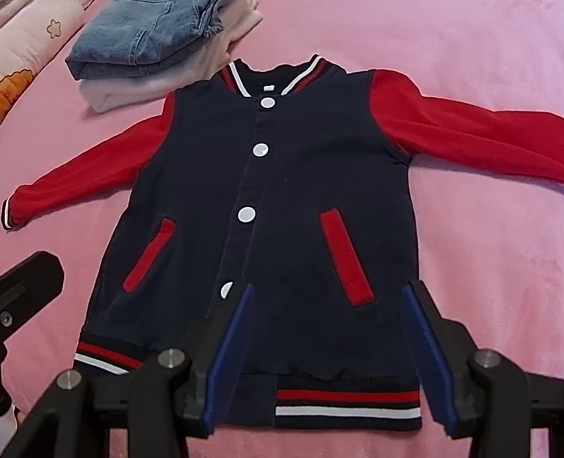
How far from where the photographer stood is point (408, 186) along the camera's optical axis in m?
0.309

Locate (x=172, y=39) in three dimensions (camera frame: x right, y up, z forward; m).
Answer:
(-0.158, 0.254, 0.431)

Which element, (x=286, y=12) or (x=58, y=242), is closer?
(x=58, y=242)

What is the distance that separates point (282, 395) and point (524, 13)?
0.631m

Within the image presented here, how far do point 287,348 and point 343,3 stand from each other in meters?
0.570

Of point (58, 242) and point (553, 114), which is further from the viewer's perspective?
point (58, 242)

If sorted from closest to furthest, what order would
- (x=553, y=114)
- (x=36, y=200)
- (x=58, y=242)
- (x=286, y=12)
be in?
(x=553, y=114), (x=58, y=242), (x=36, y=200), (x=286, y=12)

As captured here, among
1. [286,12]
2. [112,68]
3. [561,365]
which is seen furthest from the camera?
[286,12]

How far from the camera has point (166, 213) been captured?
0.363 m

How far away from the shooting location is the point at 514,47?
1.221ft

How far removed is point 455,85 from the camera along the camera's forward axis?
1.208ft

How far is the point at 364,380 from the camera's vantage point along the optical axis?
0.233m

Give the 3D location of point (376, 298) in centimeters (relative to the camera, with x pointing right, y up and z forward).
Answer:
(6.9, -5.3, 26.0)

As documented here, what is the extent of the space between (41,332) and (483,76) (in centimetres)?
60.7

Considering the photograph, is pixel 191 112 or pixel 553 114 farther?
pixel 191 112

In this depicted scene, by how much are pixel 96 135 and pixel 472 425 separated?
0.592 m

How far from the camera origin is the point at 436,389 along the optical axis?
0.075 m

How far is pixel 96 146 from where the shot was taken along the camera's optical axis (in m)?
0.468

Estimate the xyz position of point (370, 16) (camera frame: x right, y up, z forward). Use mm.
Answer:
(135, 341, 493)

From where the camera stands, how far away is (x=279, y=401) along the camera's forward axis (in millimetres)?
240

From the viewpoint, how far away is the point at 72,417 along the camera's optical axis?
0.061 m

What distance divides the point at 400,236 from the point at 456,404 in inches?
8.79

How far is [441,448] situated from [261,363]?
0.475 feet
